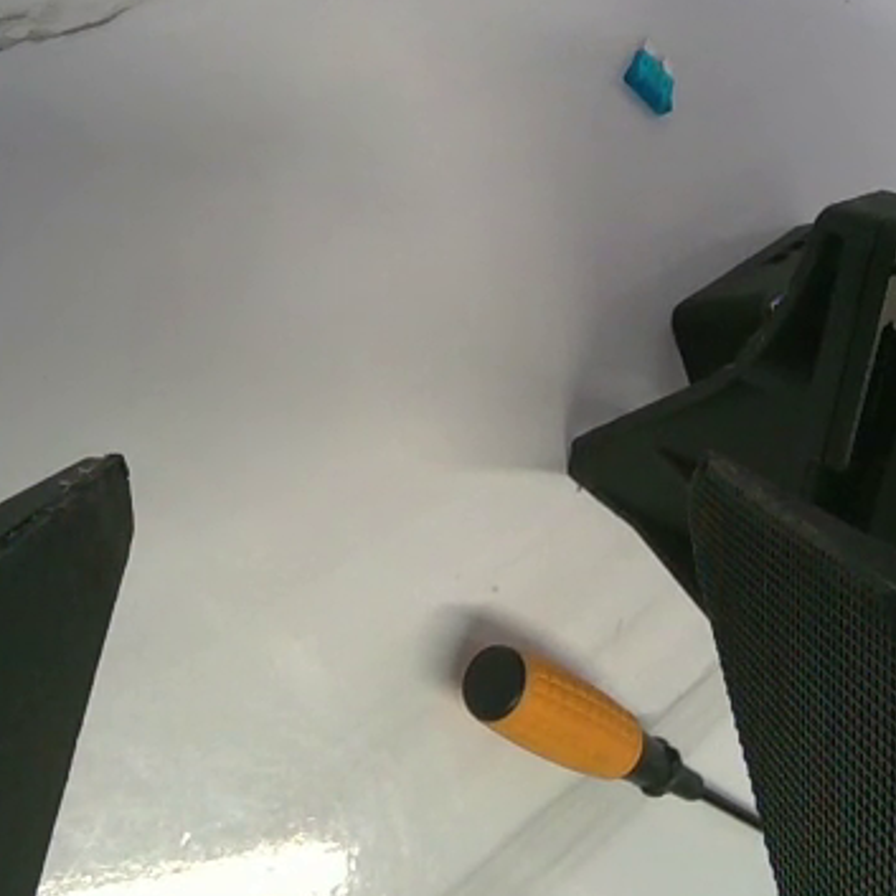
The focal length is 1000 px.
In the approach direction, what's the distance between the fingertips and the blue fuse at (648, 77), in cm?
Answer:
17.6 centimeters
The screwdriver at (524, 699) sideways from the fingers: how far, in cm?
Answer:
Right: 3.4 centimeters
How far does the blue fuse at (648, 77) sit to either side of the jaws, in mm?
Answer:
Right: 80 millimeters
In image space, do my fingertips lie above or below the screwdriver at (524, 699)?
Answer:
Above
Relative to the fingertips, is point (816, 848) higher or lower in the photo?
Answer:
Lower
